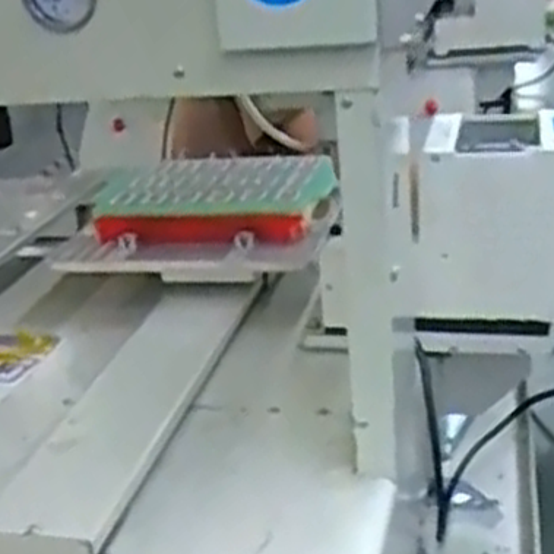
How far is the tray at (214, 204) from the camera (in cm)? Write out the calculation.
Endpoints: (93, 203), (329, 196)
Real size ≈ 22.3 cm
Size in the image = √((329 - 93)² + (203 - 196)²) = 236 px
Focal length ≈ 1080 px
Depth = focal length × real size / size in the image = 1080 × 22.3 / 236 = 102.1 cm
